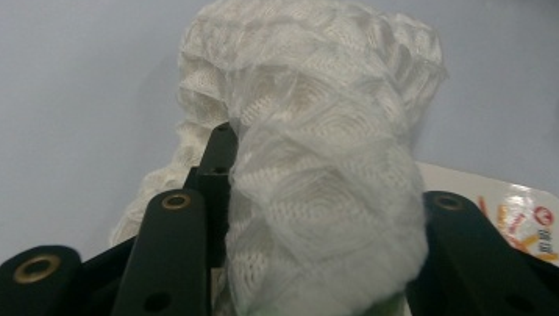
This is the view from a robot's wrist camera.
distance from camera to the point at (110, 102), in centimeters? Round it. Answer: ~14 cm
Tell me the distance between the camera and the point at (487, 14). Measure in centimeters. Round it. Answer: ~17 cm
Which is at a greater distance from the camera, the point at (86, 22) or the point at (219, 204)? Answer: the point at (86, 22)
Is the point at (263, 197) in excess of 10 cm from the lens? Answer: no
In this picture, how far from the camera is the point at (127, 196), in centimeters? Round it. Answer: ~13 cm
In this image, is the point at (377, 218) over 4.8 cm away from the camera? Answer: yes
